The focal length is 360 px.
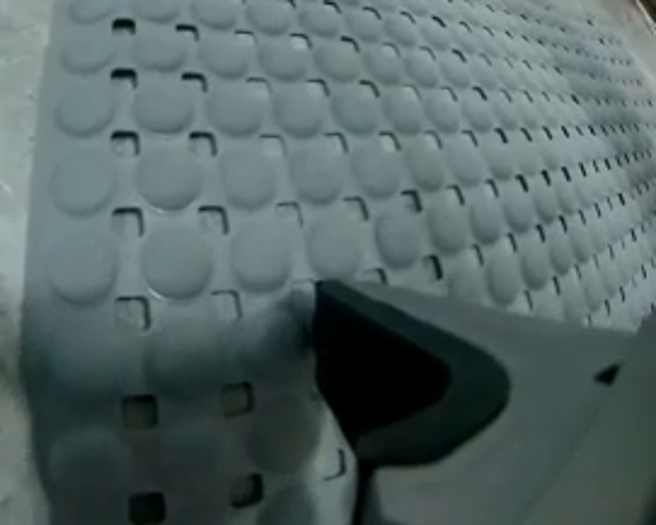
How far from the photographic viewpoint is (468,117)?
0.193m

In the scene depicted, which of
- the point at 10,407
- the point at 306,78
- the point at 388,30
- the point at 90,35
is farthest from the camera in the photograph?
the point at 388,30

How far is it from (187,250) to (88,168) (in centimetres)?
4.1

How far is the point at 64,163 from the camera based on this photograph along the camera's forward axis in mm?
89

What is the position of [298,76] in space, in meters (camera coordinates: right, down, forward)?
(-0.008, -0.075, 0.142)

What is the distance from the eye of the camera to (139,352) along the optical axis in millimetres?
95

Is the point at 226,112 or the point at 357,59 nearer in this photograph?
the point at 226,112

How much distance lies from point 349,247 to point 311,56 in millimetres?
84

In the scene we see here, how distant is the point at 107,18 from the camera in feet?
0.331

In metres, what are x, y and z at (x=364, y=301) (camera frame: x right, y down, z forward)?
(0.007, 0.008, 0.084)

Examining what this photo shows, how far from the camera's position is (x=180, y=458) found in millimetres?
121

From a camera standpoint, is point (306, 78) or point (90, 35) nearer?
point (90, 35)

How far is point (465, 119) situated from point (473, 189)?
4.0 centimetres

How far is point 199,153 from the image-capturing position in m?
0.114

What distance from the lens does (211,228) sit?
112mm

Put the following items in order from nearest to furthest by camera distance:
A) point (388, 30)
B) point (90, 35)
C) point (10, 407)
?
1. point (10, 407)
2. point (90, 35)
3. point (388, 30)

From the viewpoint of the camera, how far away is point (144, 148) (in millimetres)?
103

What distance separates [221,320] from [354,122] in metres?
0.095

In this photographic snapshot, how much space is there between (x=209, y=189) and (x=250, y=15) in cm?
8.9

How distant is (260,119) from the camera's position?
128 millimetres

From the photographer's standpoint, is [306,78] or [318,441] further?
[306,78]

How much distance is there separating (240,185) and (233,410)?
6.8cm

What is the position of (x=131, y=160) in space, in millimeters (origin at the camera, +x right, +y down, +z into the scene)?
(-59, -29, 100)
